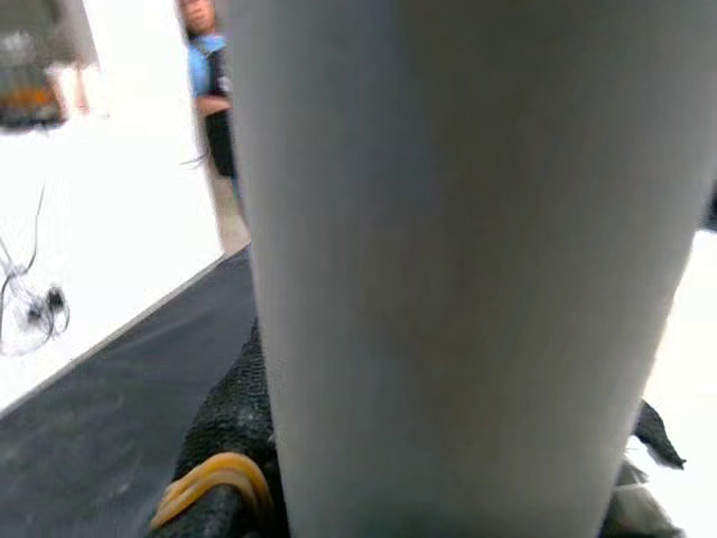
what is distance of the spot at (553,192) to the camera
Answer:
Roughly 42 millimeters.
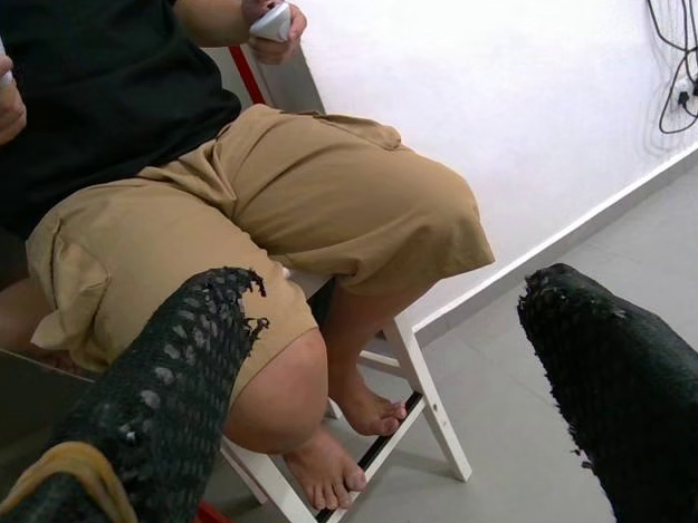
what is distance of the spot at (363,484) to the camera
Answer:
Roughly 772 millimeters.
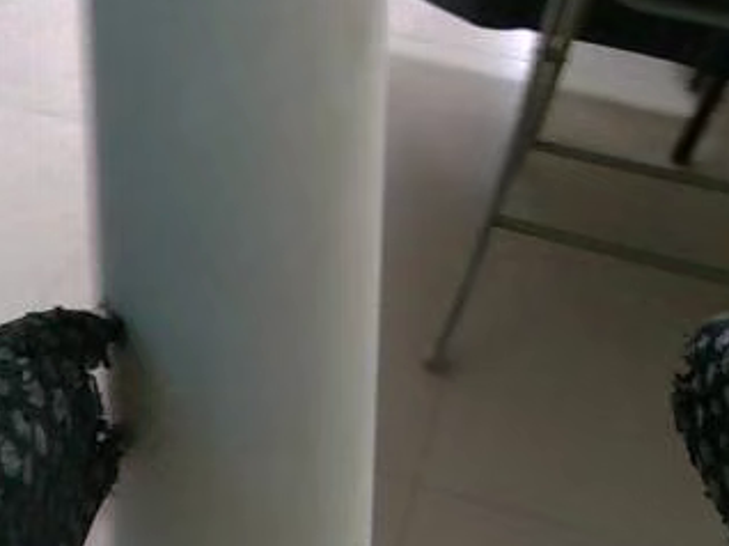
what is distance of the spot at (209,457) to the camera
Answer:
Roughly 98 millimeters.
